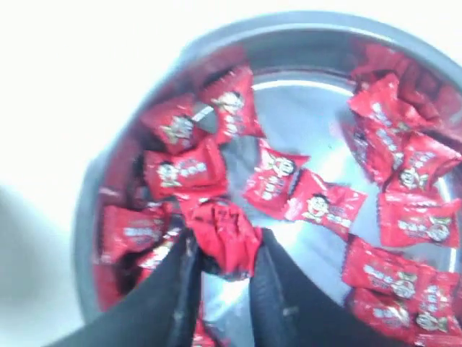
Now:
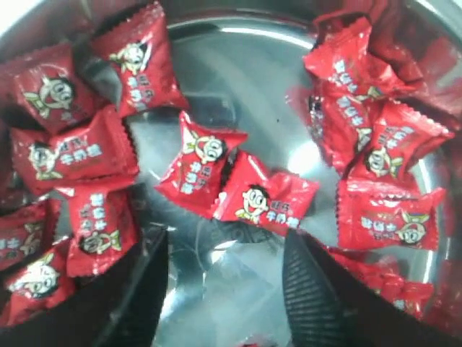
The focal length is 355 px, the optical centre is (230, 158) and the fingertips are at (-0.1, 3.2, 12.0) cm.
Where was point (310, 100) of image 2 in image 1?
[354, 132]
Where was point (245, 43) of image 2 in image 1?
[303, 91]
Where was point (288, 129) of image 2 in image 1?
[338, 154]
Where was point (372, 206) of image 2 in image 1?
[406, 212]
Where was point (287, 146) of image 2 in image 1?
[338, 166]
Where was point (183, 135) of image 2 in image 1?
[262, 157]
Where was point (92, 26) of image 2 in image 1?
[202, 81]
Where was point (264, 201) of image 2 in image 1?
[325, 206]
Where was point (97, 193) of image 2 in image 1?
[203, 197]
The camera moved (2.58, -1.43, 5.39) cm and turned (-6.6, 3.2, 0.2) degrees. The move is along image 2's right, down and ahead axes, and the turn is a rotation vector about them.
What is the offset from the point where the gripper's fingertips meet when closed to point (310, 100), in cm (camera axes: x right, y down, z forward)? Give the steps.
In image 1: (354, 132)
Lens distortion: small
With the camera's turn undone = (354, 132) rotated by (6.6, -3.2, -0.2) degrees = (334, 91)
Parallax in x = 334 − 310 = 24 px
Pixels from centre = 334 − 230 = 104 px
Depth = (focal length × move right − pixels from centre × move ahead) ÷ parallax = (355 × 2.58 − 104 × 5.39) ÷ 24 = (915.9 − 560.56) ÷ 24 = 355.34 ÷ 24 = 14.8 cm
Right of the camera = (x − centre x) × depth ÷ focal length = (310 − 230) × 14.8 ÷ 355 = 3.3 cm
Down from the camera = (y − centre y) × depth ÷ focal length = (100 − 158) × 14.8 ÷ 355 = -2.4 cm
Offset = (right, down, depth) − fingertips = (3.3, -2.4, 14.8) − (-0.1, 3.2, 12.0) = (3.4, -5.6, 2.8) cm
If I closed now, would that point be between the fingertips? no
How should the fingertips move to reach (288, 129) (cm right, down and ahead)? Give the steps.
In image 1: (338, 154)
Lens distortion: small
With the camera's turn undone = (338, 154) rotated by (6.6, -3.2, -0.2) degrees = (317, 113)
Parallax in x = 317 − 288 = 29 px
Pixels from centre = 317 − 230 = 87 px
Depth = (focal length × move right − pixels from centre × move ahead) ÷ parallax = (355 × 2.58 − 87 × 5.39) ÷ 29 = (915.9 − 468.93) ÷ 29 = 446.97 ÷ 29 = 15.4 cm
Right of the camera = (x − centre x) × depth ÷ focal length = (288 − 230) × 15.4 ÷ 355 = 2.5 cm
Down from the camera = (y − centre y) × depth ÷ focal length = (129 − 158) × 15.4 ÷ 355 = -1.3 cm
Offset = (right, down, depth) − fingertips = (2.5, -1.3, 15.4) − (-0.1, 3.2, 12.0) = (2.6, -4.5, 3.4) cm
If I closed now, would that point be between the fingertips? no
